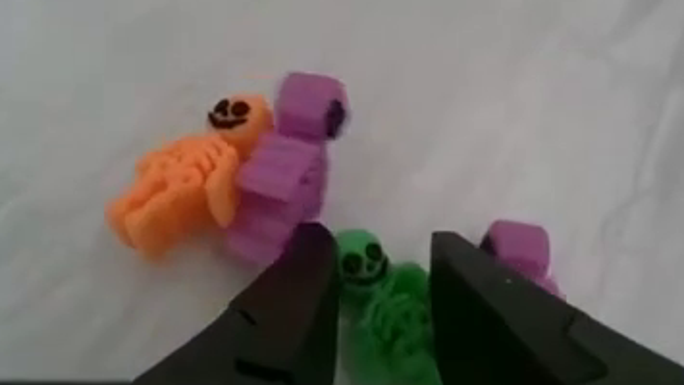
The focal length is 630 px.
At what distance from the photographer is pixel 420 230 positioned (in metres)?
0.107

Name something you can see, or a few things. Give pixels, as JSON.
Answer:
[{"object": "green skeleton trinket", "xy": [376, 305]}, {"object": "orange skeleton", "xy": [172, 187]}]

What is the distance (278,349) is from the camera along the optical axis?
0.066 m

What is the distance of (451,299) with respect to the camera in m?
0.092

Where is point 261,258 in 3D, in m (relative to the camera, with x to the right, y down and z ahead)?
(-0.013, 0.010, 0.098)

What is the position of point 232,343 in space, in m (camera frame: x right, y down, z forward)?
(-0.012, 0.016, 0.067)

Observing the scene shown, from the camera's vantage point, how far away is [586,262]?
109 millimetres

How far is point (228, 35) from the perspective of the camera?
113 mm

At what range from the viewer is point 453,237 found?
10.2 cm

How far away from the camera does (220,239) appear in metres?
0.101

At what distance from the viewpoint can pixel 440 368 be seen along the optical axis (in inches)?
3.83
